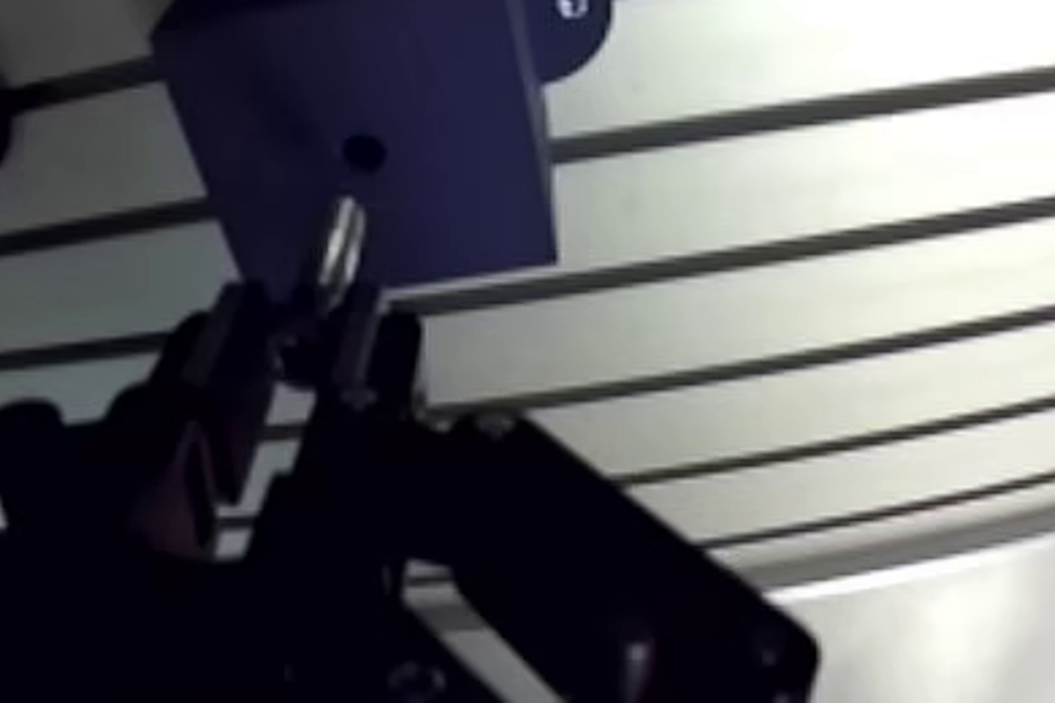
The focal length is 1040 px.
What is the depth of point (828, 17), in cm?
27.7
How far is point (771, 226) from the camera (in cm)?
31.9
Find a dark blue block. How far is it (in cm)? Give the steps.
Location: (340, 39)
Endpoints: (185, 127), (529, 64)
Span in the image = sqrt((529 - 185)**2 + (127 - 64)**2) = 350 px
Actual span ~ 7.5 cm
Depth = focal length * actual span / span in the image = 1040 * 7.5 / 350 = 22.3 cm
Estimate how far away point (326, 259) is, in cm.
18.9
